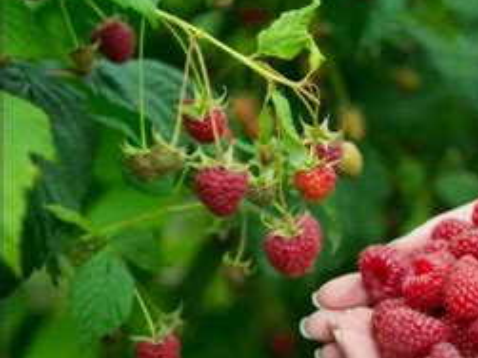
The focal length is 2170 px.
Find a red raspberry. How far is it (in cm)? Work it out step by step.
Location: (408, 334)
Edge pixels: (376, 339), (446, 328)
Size in pixels = √((446 - 376)² + (339 - 328)²) = 71 px
Real size ≈ 2.2 cm
Distance = focal length · real size / size in pixels = 2170 · 2.2 / 71 = 67.2 cm
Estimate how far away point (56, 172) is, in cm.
65.9
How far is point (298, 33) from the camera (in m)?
0.607
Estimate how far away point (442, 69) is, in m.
0.905
